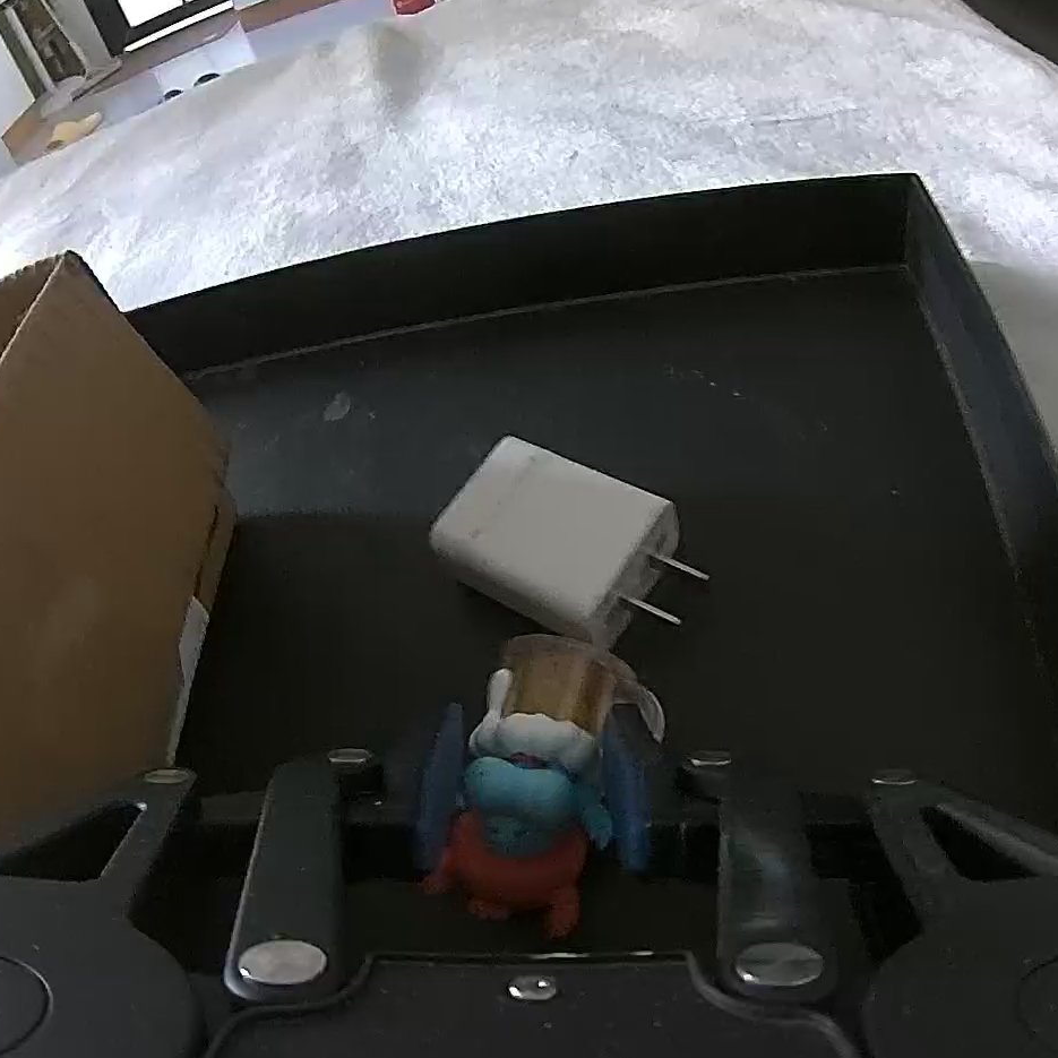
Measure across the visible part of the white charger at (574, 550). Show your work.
Real span: about 5.1 cm
Edge pixels: (453, 500), (655, 583)
Apparent span = sqrt((655 - 453)^2 + (583 - 500)^2) = 218 px
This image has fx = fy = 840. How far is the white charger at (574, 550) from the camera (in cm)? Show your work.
Depth = focal length * real span / apparent span = 840 * 5.1 / 218 = 19.7 cm
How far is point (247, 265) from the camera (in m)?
0.355
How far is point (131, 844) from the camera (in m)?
0.071
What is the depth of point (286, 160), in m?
0.428
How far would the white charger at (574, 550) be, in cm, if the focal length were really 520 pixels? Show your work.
Depth = focal length * real span / apparent span = 520 * 5.1 / 218 = 12.2 cm
